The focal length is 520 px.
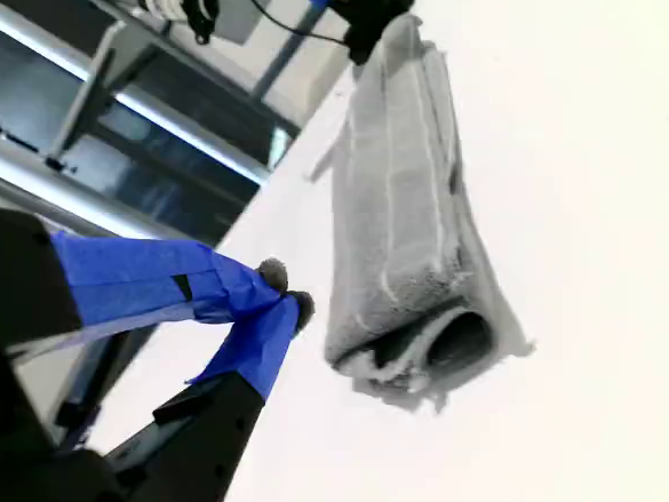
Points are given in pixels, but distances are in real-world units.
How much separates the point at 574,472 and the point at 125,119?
2228 mm

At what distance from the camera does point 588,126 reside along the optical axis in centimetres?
20.9

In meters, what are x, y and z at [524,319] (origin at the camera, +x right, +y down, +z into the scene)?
(0.070, 0.025, 0.191)

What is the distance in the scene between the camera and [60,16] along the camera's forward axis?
6.132ft

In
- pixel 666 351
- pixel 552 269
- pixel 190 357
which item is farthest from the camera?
pixel 190 357

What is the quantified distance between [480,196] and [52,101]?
215.6 centimetres

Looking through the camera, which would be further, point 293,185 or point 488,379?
point 293,185

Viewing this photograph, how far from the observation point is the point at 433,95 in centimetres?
34.2

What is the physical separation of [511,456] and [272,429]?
0.585 feet

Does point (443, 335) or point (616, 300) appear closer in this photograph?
point (616, 300)

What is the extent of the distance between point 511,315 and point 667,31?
0.12 meters

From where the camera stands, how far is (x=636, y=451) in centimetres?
13.8

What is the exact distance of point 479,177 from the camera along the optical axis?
258mm

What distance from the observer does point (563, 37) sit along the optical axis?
0.833 ft

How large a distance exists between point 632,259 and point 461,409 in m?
0.08

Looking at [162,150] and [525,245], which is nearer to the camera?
[525,245]

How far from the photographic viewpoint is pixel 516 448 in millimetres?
169

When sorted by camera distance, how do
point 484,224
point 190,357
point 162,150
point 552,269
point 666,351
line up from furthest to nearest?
point 162,150 > point 190,357 > point 484,224 > point 552,269 > point 666,351

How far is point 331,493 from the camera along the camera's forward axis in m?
0.24

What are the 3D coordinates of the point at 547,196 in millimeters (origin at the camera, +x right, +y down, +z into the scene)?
(86, -22, 211)

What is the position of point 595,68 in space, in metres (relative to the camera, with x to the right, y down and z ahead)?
(0.111, -0.078, 0.222)

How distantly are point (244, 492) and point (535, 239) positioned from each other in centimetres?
22.3

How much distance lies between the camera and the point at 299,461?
0.894 feet
